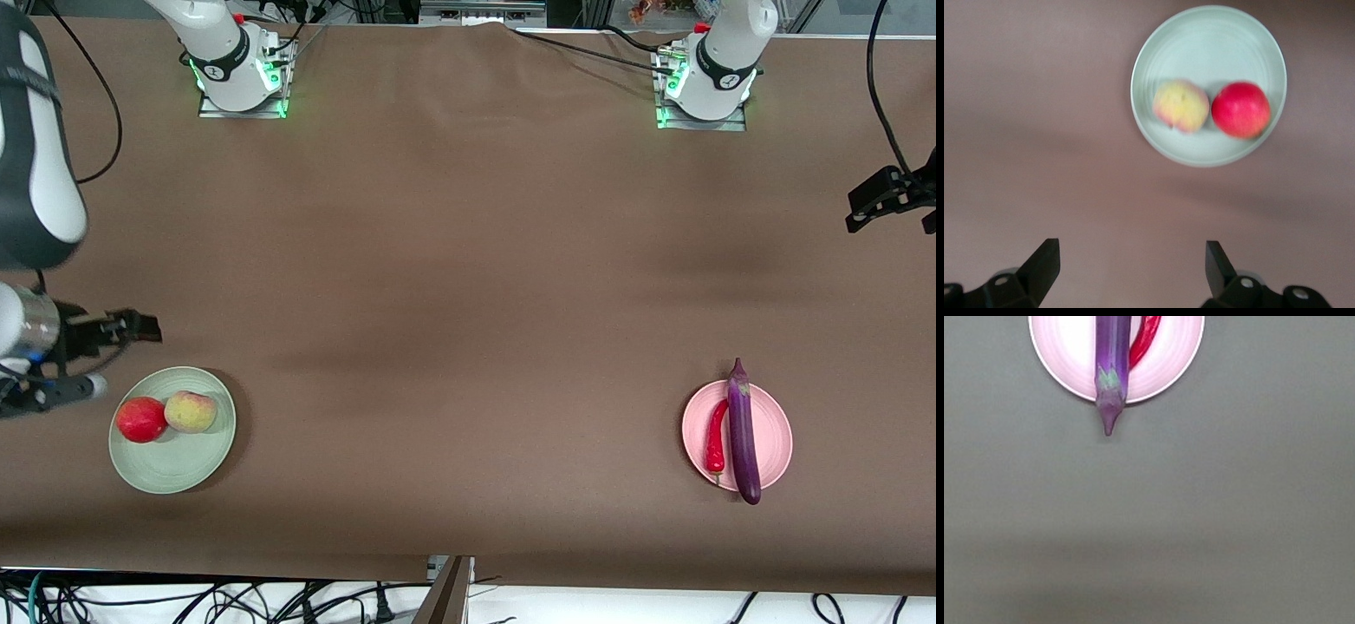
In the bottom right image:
> The pink plate at pixel (1061, 316) — depth?
(1) 36.6 in (2) 62.1 in (3) 12.7 in (4) 21.6 in
4
> From this vantage point, how far off is the spot at (1225, 499)?
(1) 23.5 in (2) 4.9 in (3) 10.8 in
1
> Is the spot at (1305, 579) out past 10 in from the camera?
(1) No (2) Yes
2
> how far the spot at (1333, 395) from the pink plate at pixel (1061, 316)
(1) 13.1 in (2) 23.3 in
1
